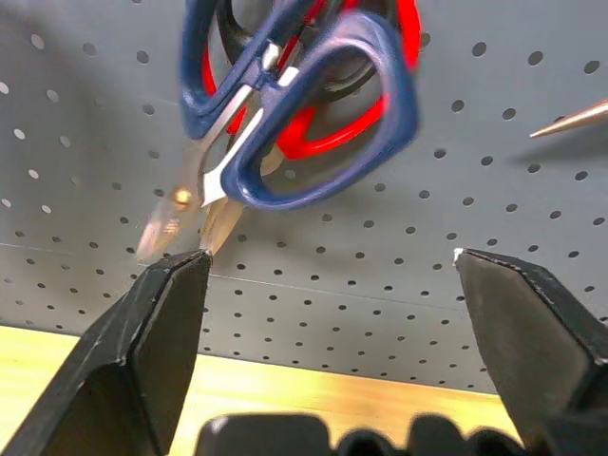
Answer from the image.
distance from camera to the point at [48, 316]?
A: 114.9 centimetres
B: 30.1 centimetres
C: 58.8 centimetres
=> B
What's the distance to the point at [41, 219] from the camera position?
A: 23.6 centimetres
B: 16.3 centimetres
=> A
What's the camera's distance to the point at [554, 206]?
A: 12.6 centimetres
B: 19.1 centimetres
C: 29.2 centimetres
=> B
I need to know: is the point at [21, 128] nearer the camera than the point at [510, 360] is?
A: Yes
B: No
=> B
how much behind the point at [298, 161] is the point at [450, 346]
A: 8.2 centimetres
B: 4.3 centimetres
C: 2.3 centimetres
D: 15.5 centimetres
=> A
